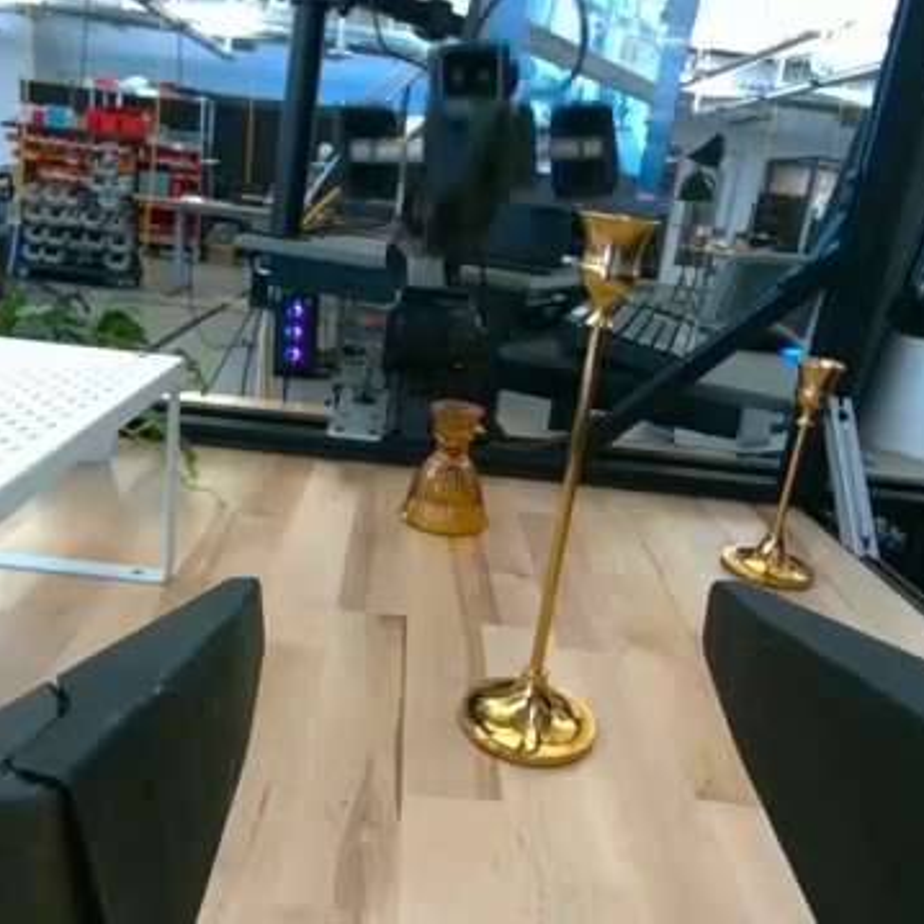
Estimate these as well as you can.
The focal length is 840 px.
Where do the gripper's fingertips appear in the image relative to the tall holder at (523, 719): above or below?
above
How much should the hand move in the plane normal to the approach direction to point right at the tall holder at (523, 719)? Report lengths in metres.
right: 0.044 metres, down: 0.205 metres
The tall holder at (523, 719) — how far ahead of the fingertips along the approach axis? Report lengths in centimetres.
25.4 centimetres
